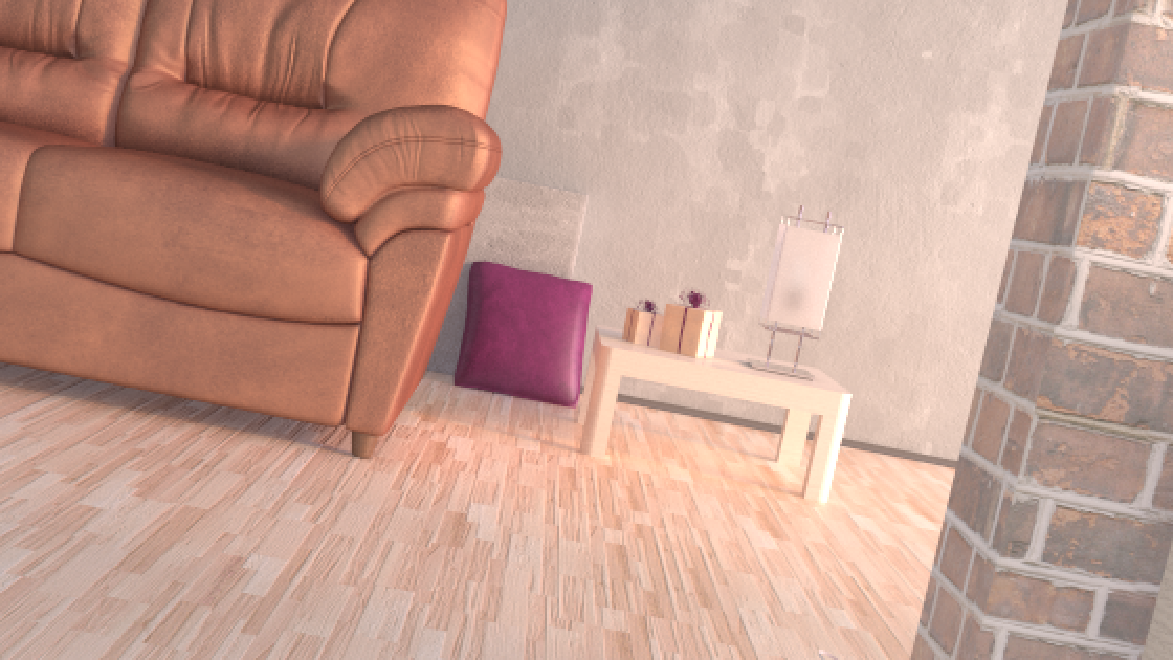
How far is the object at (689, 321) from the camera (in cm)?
414.4
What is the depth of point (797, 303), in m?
4.090
